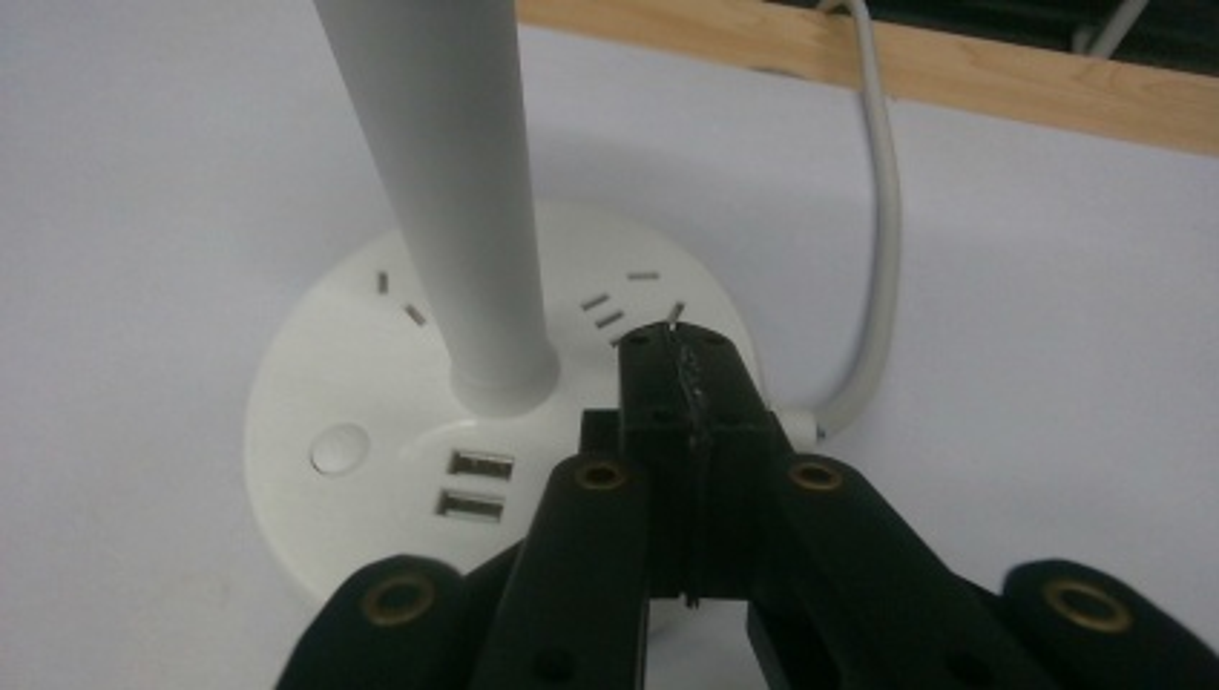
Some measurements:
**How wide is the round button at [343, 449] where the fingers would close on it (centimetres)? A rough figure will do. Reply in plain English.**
The round button at [343, 449] has a width of 1cm.

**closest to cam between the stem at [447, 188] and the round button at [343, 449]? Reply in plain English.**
In this photo, of the stem at [447, 188] and the round button at [343, 449], the one closer to the camera is the stem.

